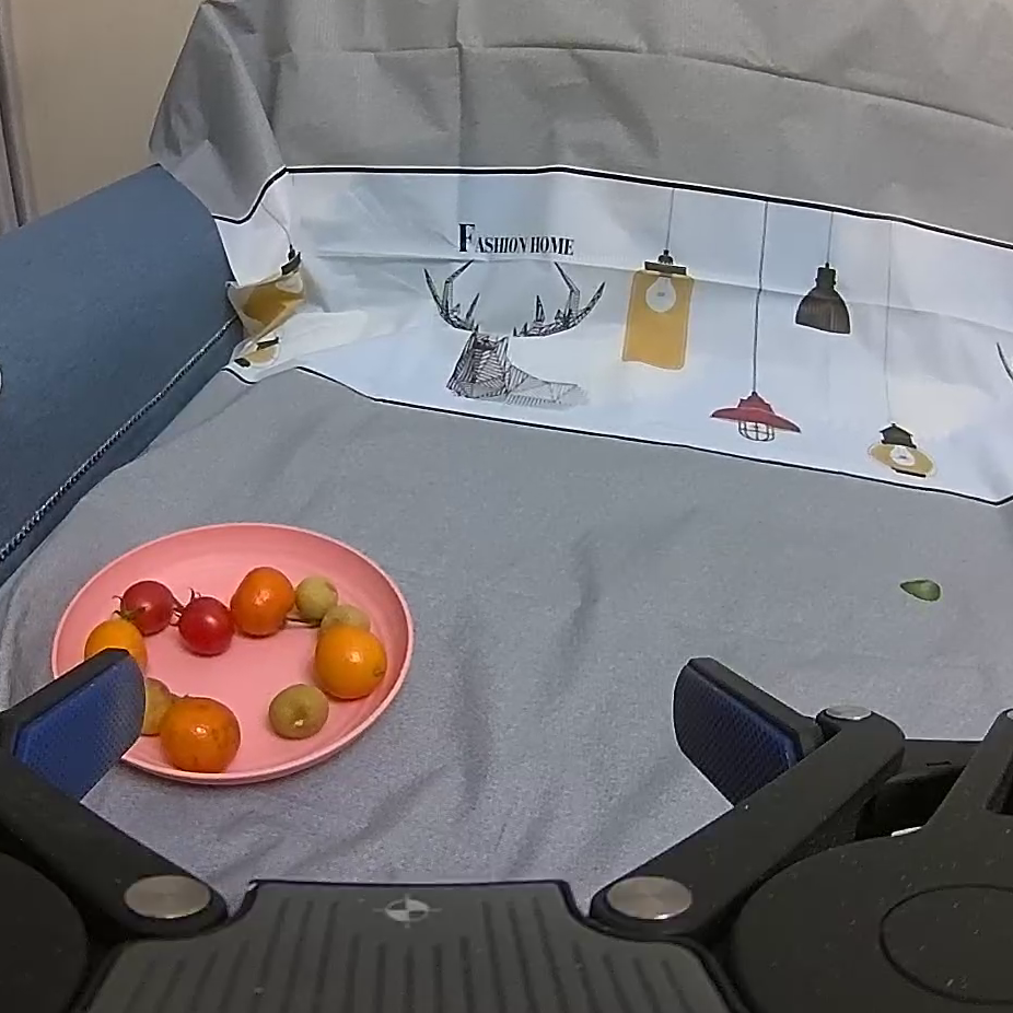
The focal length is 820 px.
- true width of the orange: 4 centimetres
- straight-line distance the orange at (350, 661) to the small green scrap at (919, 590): 39 centimetres
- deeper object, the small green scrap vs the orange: the small green scrap
